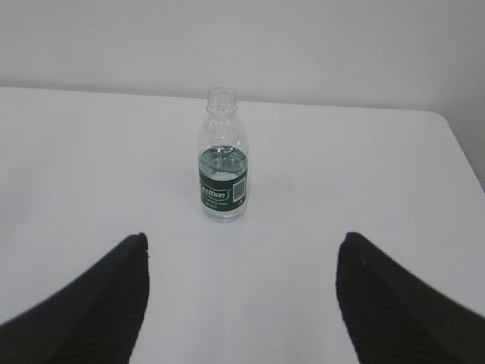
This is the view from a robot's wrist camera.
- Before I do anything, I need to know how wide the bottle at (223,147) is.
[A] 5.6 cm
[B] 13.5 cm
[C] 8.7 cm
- [A] 5.6 cm
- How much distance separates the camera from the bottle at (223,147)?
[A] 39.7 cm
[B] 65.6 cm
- [A] 39.7 cm
